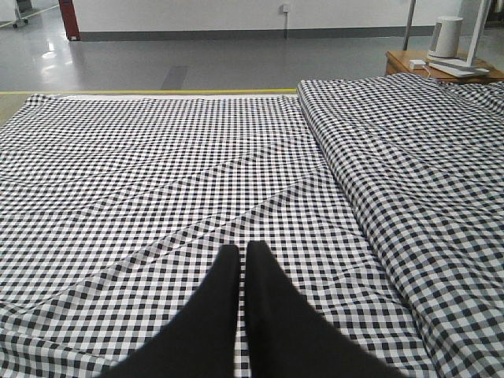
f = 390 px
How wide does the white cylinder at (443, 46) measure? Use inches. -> 4.6 inches
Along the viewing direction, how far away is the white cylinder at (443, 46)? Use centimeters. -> 188.4 centimeters
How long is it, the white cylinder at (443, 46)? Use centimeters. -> 18.4 centimeters
